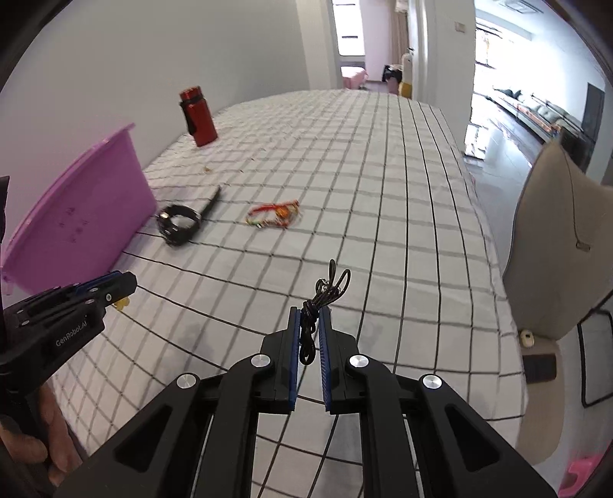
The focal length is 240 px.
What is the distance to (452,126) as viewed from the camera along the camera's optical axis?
1.558 metres

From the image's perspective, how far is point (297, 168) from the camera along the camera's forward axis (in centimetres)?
40.1

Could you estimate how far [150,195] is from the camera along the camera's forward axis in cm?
37.3

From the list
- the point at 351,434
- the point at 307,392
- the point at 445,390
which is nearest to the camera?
the point at 445,390

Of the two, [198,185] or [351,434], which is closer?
[351,434]

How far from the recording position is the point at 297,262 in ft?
0.879

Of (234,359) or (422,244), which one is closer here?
(234,359)

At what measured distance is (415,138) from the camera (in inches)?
17.65

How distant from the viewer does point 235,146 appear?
51.9 cm

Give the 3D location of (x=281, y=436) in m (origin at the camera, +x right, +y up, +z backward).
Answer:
(-0.022, -0.146, -0.157)

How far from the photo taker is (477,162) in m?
1.857

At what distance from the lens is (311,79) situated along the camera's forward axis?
1.648m

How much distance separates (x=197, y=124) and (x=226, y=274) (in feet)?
1.699

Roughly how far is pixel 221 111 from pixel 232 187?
75.7 cm

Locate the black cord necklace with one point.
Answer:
[308,333]

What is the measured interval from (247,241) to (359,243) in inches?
5.61

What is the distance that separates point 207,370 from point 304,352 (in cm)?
13.8

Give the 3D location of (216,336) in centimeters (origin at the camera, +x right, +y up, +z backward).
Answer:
(-9.4, -7.7, -22.2)
